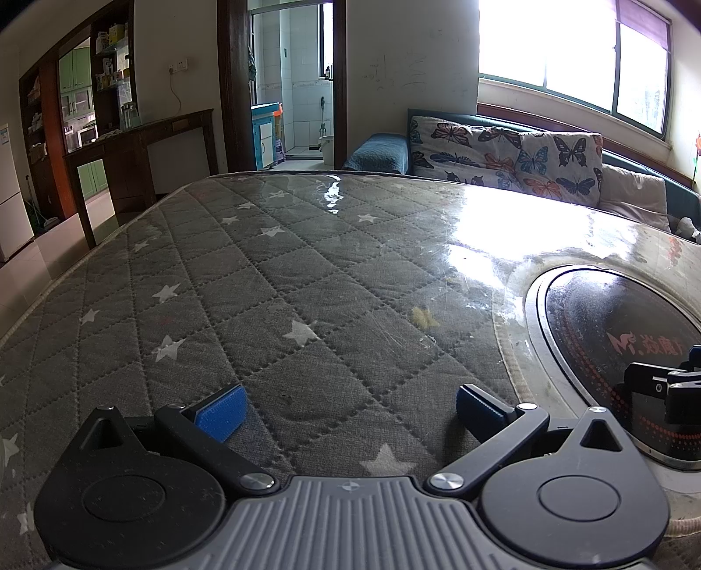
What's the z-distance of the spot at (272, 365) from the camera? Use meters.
0.174 meters
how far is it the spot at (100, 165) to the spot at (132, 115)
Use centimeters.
149.2 centimeters
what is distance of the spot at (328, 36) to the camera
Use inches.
117.0 inches
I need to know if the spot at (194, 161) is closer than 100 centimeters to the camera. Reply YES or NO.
NO
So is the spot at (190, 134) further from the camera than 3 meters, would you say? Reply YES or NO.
NO
